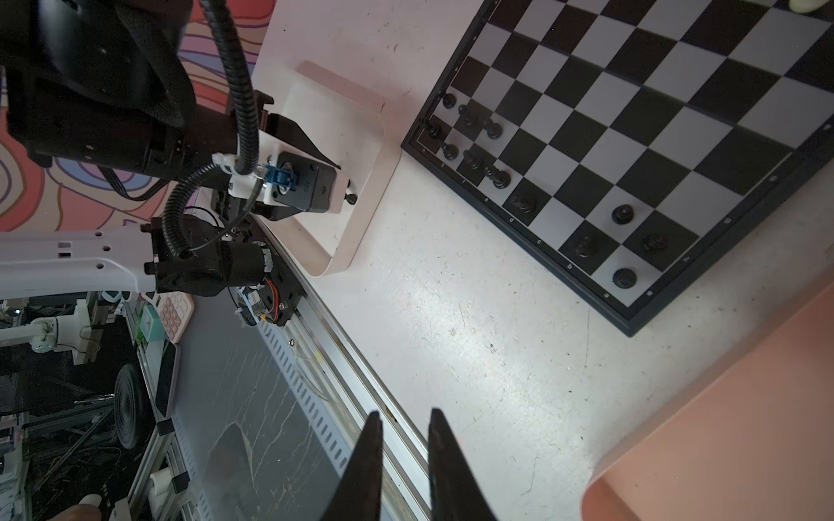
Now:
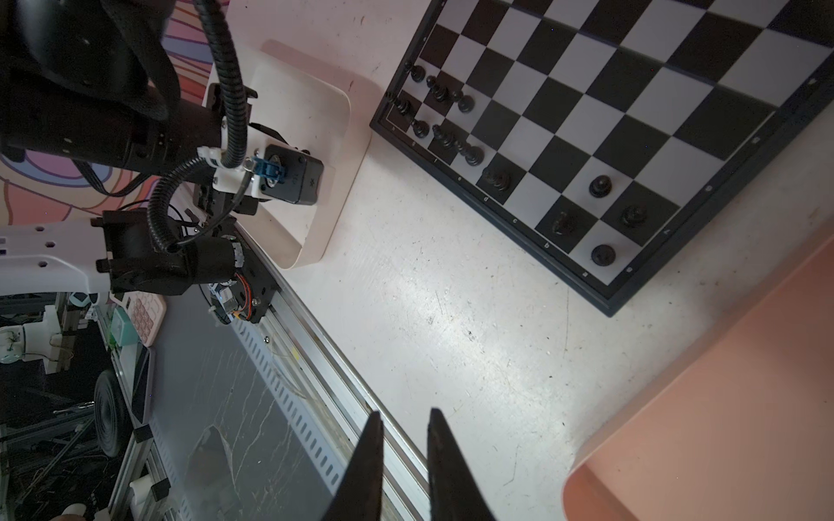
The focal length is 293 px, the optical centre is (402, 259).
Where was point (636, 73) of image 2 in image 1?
[658, 110]
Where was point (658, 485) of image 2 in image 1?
[675, 502]
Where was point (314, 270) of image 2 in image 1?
[340, 278]
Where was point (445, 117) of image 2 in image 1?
[473, 142]
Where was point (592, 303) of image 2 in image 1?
[613, 323]
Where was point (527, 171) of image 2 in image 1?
[552, 196]
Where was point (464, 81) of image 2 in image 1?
[493, 110]
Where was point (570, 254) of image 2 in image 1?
[592, 276]
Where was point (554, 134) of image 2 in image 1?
[579, 163]
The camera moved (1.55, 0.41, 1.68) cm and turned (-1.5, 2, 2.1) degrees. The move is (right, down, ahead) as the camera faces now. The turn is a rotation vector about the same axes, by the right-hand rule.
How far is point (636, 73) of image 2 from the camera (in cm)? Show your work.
In image 1: (658, 110)
Lens distortion: small, but non-square pixels can throw off triangulation
Estimated depth ≈ 17.6 cm
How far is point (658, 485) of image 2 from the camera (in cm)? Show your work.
In image 1: (675, 502)
Lens distortion: small, but non-square pixels can throw off triangulation
Estimated depth ≈ 18.4 cm
